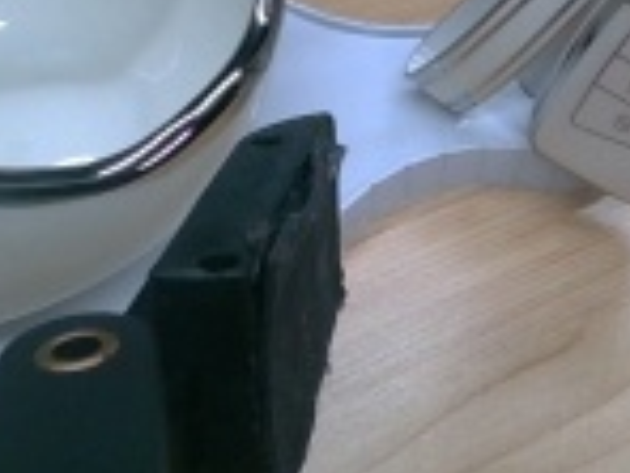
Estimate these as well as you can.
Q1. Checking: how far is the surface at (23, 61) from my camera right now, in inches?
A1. 9.0 in

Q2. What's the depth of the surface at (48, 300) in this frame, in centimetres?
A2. 17.4 cm

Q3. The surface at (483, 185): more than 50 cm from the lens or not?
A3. no

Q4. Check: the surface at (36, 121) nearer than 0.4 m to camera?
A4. yes

